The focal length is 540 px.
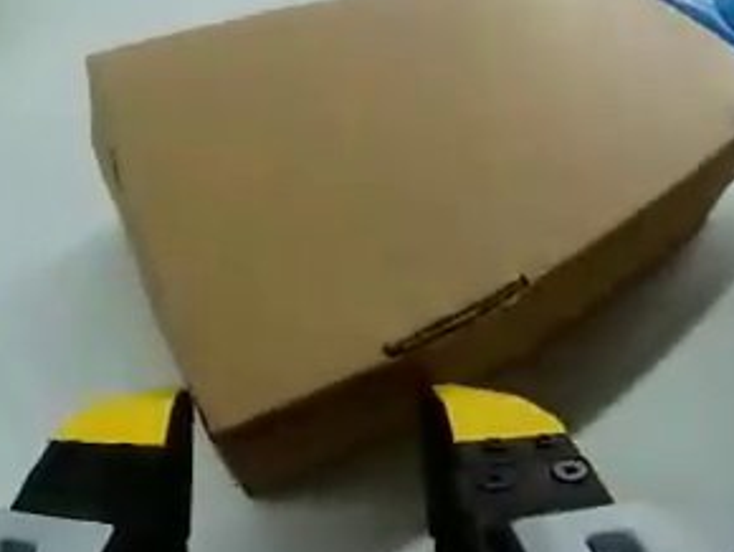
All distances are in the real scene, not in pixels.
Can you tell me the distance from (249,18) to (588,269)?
0.150 meters

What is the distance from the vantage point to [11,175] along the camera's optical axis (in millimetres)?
250

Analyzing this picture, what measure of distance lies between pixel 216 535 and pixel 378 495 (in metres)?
0.058

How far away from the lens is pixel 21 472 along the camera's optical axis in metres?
0.164

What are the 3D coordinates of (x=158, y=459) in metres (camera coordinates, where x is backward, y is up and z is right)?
(-0.087, -0.034, -0.036)

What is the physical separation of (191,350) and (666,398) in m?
0.201

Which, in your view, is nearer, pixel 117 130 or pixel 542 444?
pixel 542 444

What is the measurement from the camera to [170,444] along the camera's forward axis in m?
0.094

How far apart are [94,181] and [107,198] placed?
1.7 cm

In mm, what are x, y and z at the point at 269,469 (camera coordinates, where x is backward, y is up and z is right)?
(-132, -51, -24)

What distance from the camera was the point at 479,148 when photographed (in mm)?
149

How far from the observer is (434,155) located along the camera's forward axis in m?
0.145

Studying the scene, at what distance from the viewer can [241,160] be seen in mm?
138

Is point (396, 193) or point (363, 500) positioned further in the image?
point (363, 500)

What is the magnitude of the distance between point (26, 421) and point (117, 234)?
0.336ft

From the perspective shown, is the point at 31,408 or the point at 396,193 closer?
the point at 396,193

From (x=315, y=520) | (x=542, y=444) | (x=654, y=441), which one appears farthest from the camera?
(x=654, y=441)

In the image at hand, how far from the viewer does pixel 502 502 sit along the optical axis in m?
0.076

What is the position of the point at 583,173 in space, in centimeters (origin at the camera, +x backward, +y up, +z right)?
(-14.6, 2.7, 6.4)

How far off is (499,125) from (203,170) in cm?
8.9

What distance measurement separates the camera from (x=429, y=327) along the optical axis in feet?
0.374

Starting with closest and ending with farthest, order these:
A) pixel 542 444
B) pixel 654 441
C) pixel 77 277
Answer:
pixel 542 444
pixel 654 441
pixel 77 277

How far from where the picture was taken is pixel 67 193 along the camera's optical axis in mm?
248
